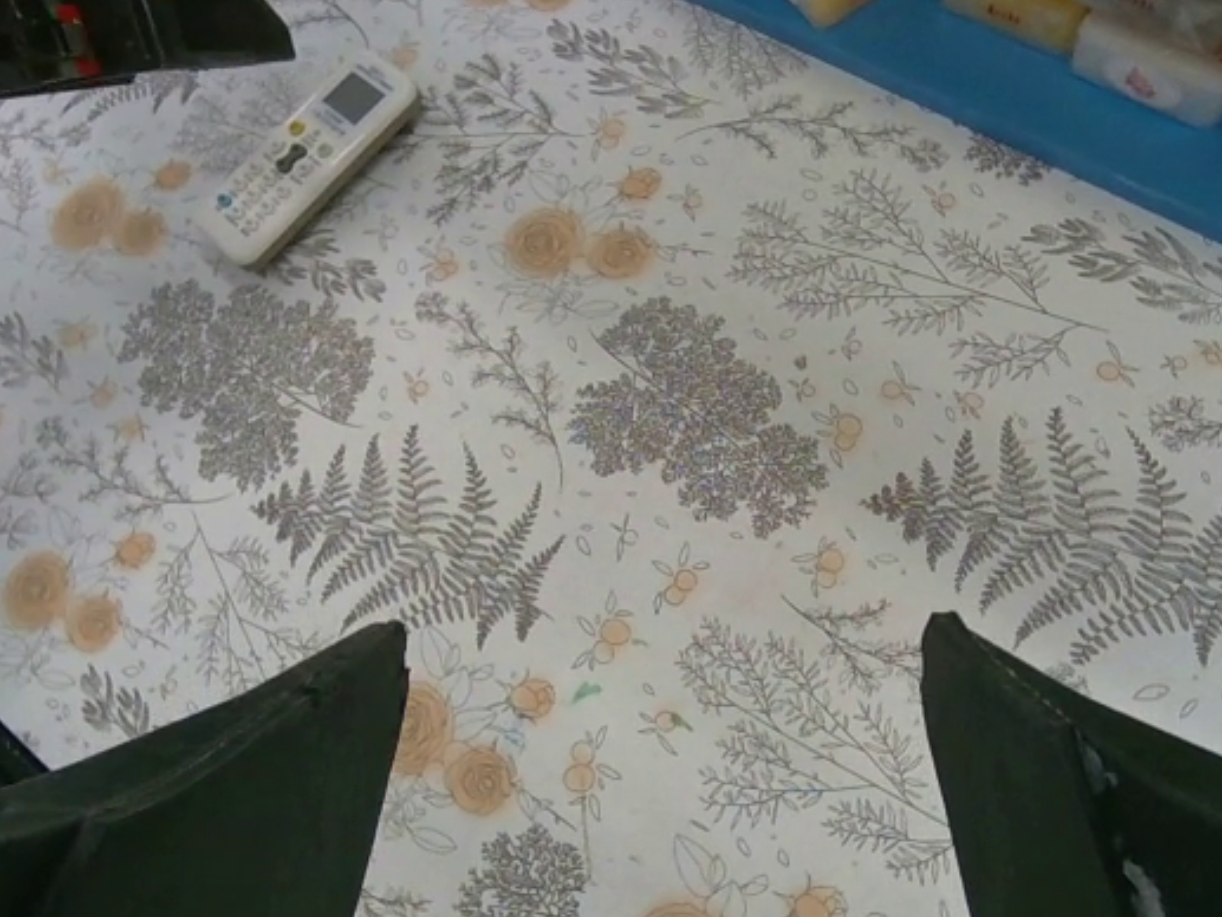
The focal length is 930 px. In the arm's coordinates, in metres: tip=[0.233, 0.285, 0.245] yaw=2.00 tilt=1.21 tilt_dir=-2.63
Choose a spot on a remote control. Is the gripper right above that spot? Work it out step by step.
Remote control: at (365, 102)
Going straight down, the gripper lands at: (790, 763)
Error right in the picture ~ -0.202 m
Error up in the picture ~ 0.329 m
Picture right, in the arm's axes = (cos(yaw), sin(yaw)) = (cos(2.00), sin(2.00)) = (-0.416, 0.909)
Picture up, in the arm's axes = (-sin(yaw), cos(yaw)) = (-0.909, -0.416)
Move = error right * picture right + error up * picture up = -0.202 * (-0.416, 0.909) + 0.329 * (-0.909, -0.416) = (-0.215, -0.320) m
Goal = tip + move = (0.233, 0.285) + (-0.215, -0.320) = (0.018, -0.035) m
Length of the move = sqrt((-0.215)**2 + (-0.320)**2) = 0.386 m
Lined up (within 0.02 m)? 0.386 >= 0.02, so no
